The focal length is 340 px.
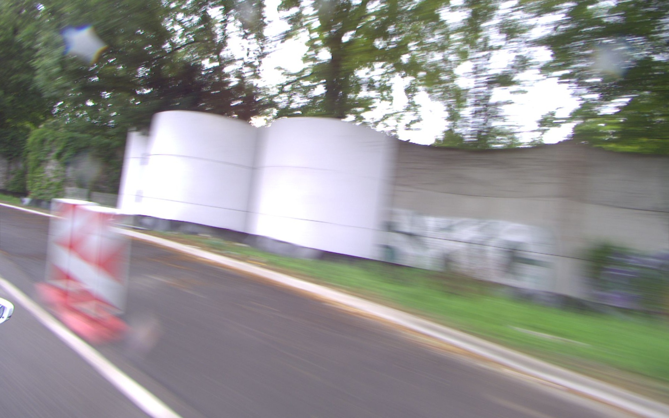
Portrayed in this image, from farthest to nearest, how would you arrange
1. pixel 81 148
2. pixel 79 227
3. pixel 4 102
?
pixel 4 102 → pixel 81 148 → pixel 79 227

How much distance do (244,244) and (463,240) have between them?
23.8 feet

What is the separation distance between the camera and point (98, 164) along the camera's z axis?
18930mm

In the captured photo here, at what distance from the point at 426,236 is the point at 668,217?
6.30 meters

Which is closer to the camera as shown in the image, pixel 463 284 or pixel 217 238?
pixel 463 284

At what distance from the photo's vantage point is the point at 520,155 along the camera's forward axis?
10.5m

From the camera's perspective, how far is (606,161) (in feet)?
31.0

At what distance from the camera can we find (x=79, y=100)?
49.4 ft

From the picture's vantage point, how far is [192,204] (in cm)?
1171

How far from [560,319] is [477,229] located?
482 centimetres

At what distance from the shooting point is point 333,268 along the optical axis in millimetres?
8595

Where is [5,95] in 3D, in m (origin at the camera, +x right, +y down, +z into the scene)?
(-21.22, -7.60, 22.04)

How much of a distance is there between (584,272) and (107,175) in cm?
2235

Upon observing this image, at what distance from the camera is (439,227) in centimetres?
1158

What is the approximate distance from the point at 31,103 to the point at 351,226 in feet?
83.8

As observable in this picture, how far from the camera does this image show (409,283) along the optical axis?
7.22 meters

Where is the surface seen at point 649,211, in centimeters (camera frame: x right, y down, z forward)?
(847, -18, 929)

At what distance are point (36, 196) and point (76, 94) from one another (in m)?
7.60

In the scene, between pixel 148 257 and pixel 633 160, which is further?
pixel 633 160

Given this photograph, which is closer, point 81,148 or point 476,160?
point 476,160

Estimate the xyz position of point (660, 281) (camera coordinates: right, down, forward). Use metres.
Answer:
(8.56, 1.59, 9.07)

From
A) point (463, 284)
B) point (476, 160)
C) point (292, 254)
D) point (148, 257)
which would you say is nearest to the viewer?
point (463, 284)

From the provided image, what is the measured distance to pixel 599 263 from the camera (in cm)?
932
